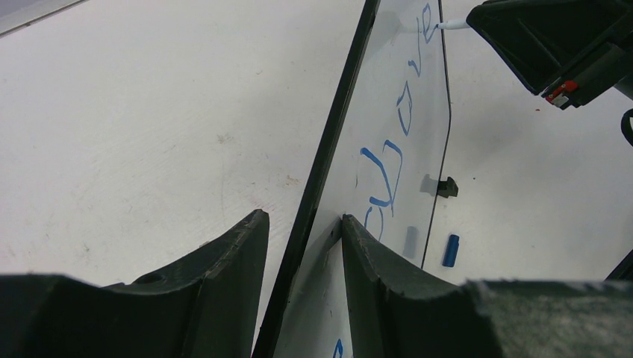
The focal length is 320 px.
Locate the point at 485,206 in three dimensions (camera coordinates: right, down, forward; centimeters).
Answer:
(22.8, 3.1, 42.9)

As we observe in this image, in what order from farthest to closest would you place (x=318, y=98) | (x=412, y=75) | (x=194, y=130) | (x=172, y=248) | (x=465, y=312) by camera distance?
(x=318, y=98), (x=194, y=130), (x=172, y=248), (x=412, y=75), (x=465, y=312)

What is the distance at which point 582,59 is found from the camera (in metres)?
0.20

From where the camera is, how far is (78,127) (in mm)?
383

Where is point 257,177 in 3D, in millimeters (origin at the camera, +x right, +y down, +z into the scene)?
(-70, -6, 397)

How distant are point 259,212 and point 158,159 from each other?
296 mm

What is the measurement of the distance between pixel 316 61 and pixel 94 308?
44.8cm

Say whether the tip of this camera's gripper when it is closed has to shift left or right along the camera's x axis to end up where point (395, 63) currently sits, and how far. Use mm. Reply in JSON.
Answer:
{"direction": "right", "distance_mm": 55}

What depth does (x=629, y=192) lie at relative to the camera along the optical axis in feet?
1.52

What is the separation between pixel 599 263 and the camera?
1.414ft

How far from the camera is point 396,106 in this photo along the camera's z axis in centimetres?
21.0

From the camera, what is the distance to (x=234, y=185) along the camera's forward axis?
1.284ft

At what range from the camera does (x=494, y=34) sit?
0.787ft

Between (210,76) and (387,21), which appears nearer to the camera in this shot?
(387,21)

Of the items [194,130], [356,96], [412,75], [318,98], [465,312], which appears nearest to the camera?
[465,312]

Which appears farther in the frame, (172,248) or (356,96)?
(172,248)

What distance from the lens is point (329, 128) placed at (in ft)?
0.45

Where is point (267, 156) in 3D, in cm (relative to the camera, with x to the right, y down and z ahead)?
(-5.9, -3.4, 40.5)

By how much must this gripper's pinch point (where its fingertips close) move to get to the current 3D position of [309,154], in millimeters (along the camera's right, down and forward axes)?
(-2, -54, 264)

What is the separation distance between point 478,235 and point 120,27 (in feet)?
1.78

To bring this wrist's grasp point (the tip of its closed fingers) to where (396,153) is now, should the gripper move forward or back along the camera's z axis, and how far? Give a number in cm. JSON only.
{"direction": "forward", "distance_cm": 7.4}

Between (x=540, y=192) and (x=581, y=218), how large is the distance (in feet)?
0.22

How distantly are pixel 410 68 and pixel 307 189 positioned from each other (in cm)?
14.8

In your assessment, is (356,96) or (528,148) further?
(528,148)

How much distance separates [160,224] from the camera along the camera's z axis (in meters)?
0.37

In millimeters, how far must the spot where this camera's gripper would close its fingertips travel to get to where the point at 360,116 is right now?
57

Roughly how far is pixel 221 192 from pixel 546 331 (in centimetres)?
38.1
